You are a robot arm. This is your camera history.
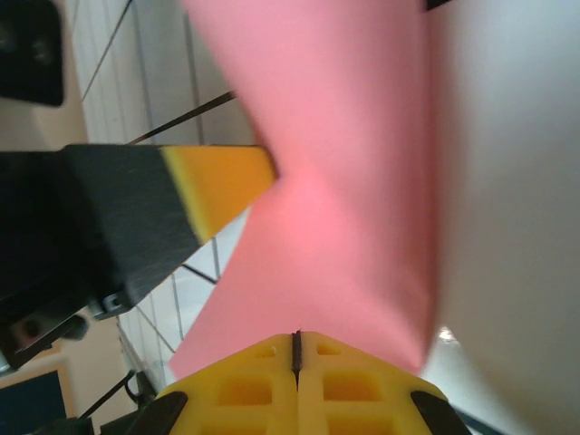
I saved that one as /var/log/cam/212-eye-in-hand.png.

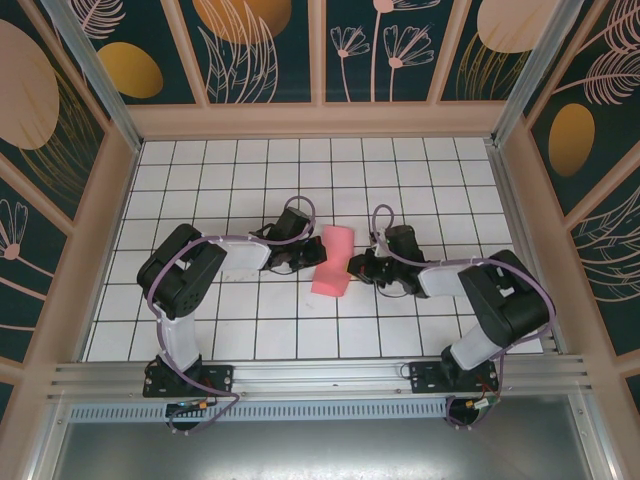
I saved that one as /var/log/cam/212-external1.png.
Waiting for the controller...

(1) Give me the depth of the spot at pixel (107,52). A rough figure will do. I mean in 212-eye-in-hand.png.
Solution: 0.37 metres.
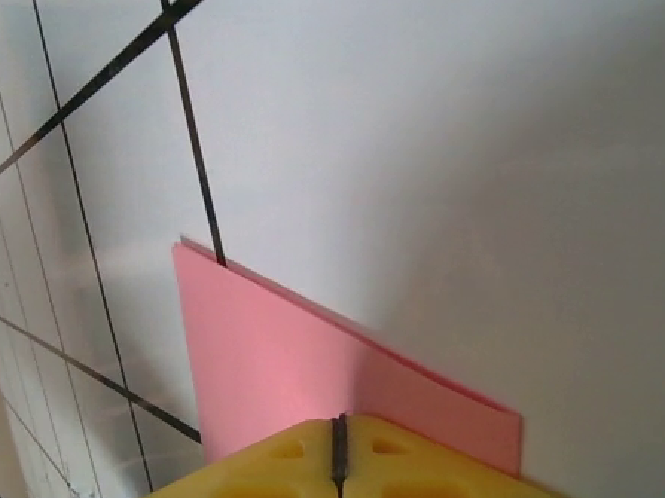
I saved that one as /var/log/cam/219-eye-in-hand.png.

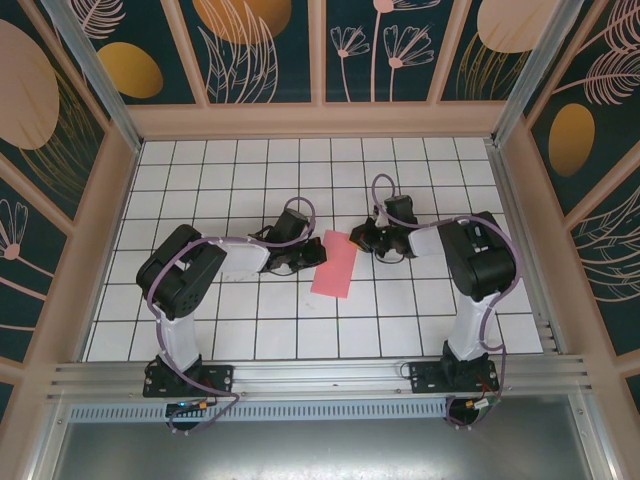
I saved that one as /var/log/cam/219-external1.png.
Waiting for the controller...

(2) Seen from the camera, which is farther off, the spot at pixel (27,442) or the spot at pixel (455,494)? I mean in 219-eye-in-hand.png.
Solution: The spot at pixel (27,442).
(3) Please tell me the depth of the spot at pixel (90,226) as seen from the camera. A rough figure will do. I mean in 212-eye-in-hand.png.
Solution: 0.13 metres.
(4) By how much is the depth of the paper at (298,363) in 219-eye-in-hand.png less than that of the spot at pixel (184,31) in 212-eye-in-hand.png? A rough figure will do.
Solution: 0.09 metres.
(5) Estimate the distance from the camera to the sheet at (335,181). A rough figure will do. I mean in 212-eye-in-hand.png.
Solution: 0.11 metres.
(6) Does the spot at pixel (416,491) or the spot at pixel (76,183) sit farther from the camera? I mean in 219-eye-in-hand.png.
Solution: The spot at pixel (76,183).
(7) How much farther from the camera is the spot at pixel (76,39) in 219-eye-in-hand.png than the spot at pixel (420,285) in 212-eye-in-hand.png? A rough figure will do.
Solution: 0.07 metres.
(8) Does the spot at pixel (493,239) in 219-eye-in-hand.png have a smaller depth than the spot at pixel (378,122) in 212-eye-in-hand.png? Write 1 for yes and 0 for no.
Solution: 1
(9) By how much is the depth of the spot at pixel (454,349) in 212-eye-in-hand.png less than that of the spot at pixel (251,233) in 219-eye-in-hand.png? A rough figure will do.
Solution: 0.02 metres.
